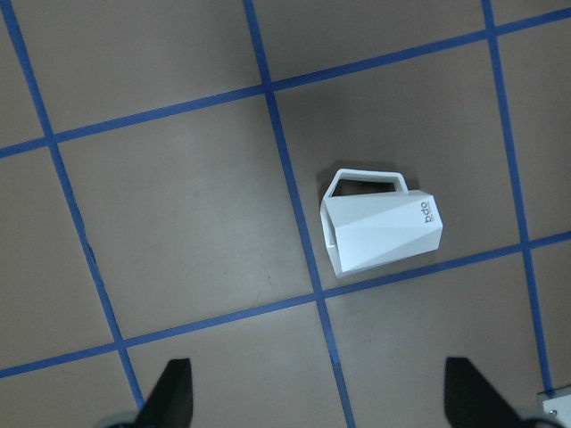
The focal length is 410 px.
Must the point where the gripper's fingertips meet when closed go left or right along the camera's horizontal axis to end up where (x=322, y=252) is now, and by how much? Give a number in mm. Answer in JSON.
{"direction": "right", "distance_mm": 25}

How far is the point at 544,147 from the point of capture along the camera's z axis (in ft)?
1.486

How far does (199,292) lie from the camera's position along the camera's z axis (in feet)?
1.535

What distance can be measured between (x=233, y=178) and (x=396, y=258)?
0.190 meters

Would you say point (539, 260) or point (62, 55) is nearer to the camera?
point (62, 55)

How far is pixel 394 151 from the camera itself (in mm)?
448

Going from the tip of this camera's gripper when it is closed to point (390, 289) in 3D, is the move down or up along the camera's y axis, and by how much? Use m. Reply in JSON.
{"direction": "down", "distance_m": 0.029}

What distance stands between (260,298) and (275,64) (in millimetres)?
256

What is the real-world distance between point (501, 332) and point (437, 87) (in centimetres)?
29.4

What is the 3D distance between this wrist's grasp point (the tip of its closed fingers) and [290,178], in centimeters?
30.5

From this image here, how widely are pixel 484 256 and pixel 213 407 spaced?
1.194ft

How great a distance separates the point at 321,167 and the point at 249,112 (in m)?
0.096

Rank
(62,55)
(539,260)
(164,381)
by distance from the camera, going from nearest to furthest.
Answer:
(164,381) → (62,55) → (539,260)

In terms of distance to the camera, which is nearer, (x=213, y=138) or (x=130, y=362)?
(x=213, y=138)

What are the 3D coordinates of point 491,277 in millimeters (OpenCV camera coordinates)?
(233, 75, 476)

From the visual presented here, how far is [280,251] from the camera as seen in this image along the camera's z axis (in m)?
0.462

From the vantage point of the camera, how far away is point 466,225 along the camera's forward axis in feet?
1.524

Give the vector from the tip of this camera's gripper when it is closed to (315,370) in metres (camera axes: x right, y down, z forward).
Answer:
(0.019, 0.128, 0.329)

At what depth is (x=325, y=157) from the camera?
0.447 metres

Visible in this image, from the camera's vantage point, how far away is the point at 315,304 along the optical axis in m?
0.475

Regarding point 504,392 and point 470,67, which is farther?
point 504,392

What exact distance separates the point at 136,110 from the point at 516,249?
44.7 cm

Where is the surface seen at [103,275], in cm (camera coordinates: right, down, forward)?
(-20.7, 6.9, 46.1)

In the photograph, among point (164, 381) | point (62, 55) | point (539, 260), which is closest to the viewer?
point (164, 381)

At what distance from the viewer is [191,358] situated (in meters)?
0.482

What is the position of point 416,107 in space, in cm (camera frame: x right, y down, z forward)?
(13.6, -11.3, 44.1)

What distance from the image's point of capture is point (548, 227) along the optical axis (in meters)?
0.468
